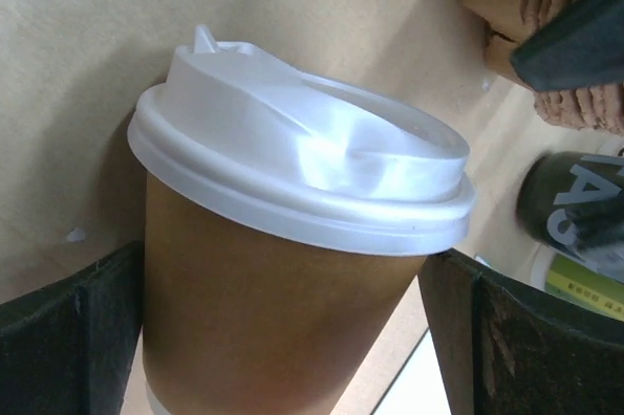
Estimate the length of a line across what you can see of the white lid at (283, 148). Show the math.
True size ≈ 8.4 cm
Endpoints: (143, 93), (468, 221)
Size in pixels = √((468 − 143)² + (221 − 93)²) = 349 px
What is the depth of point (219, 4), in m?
0.142
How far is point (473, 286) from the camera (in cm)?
10.5
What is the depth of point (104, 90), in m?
0.131
